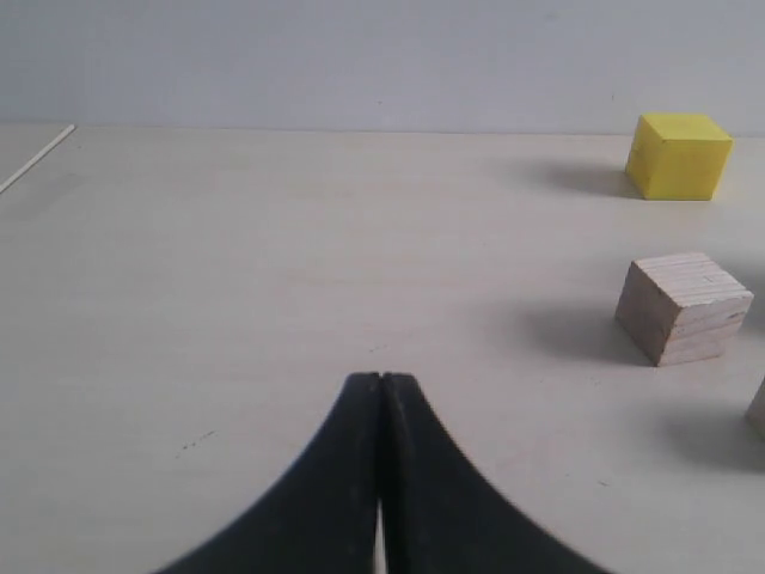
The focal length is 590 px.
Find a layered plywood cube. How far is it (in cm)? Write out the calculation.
Location: (684, 307)
Endpoints: (629, 268), (726, 346)
Size in pixels = sqrt((726 - 629)^2 + (346 - 268)^2) = 124 px
True size ≈ 7.5 cm
Depth = focal length * true size / size in pixels = 590 * 7.5 / 124 = 35.7 cm
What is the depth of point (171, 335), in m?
0.391
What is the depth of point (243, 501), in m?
0.293
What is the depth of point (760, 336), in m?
0.393
